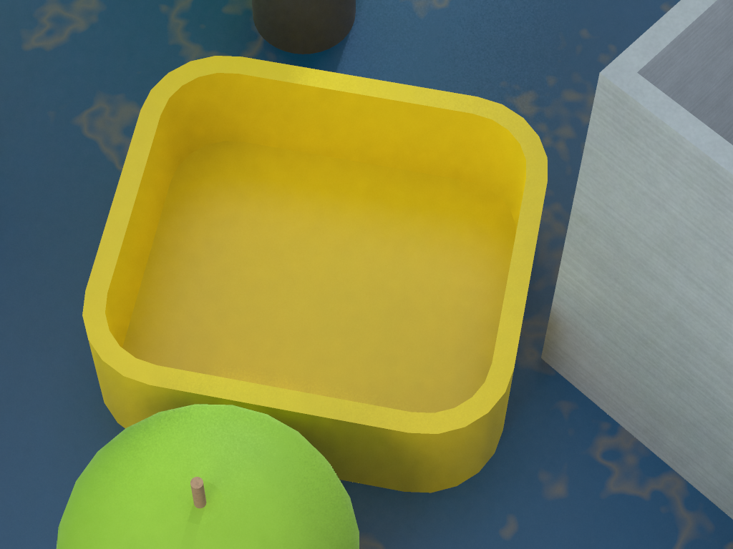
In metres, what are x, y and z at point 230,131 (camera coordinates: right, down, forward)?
(-0.034, -0.036, 0.487)

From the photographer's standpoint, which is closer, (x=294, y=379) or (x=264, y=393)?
(x=264, y=393)

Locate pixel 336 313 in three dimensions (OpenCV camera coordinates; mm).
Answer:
(-7, 9, 467)

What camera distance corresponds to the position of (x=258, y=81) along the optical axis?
46.6 cm

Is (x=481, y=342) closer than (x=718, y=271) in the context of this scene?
No

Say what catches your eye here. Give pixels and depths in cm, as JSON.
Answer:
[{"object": "tray", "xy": [322, 264], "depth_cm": 47.4}]

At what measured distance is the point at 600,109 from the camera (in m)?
0.37

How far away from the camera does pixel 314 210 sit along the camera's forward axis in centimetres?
48.1

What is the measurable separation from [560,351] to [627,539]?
47 mm

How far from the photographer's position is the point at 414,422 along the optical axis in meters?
0.42

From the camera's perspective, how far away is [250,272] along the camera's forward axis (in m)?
0.47

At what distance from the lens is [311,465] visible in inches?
15.68

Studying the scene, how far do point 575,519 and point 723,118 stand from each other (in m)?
0.10

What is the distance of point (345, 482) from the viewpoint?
0.45 meters

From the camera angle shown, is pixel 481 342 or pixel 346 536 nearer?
pixel 346 536

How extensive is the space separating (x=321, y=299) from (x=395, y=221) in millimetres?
28

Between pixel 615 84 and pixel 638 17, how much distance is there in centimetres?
16.1

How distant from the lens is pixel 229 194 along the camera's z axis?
48.3cm
